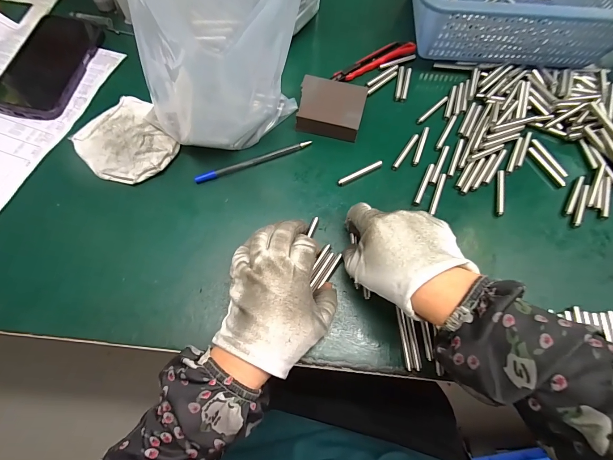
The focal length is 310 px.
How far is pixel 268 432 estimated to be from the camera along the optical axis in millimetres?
379

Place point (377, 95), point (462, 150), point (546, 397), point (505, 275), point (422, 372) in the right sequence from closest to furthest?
1. point (546, 397)
2. point (422, 372)
3. point (505, 275)
4. point (462, 150)
5. point (377, 95)

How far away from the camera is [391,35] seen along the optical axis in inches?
21.68

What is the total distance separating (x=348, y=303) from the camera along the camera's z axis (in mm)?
301

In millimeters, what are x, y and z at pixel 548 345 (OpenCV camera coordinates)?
(138, 66, 176)

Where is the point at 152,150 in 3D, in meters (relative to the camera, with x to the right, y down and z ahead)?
(-0.175, -0.090, 0.348)

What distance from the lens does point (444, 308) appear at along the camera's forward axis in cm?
20.5

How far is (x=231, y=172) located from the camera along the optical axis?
0.36m

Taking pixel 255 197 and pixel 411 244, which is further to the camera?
pixel 255 197

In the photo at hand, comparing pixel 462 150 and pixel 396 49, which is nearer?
pixel 462 150

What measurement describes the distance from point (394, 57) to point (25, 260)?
511 millimetres

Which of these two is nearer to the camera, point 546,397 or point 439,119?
point 546,397

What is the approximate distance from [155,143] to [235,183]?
10.3cm

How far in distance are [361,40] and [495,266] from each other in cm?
44.2

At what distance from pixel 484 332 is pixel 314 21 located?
0.49 metres

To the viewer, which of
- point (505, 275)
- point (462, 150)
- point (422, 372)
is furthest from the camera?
point (462, 150)

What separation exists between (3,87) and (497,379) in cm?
59.9

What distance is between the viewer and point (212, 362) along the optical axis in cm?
23.9

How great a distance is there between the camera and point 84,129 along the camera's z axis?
0.37m

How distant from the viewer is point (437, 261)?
0.22 m

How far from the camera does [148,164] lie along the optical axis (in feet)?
1.12

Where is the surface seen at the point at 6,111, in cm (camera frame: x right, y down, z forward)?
(-36.6, -14.4, 37.4)

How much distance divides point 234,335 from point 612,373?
232mm
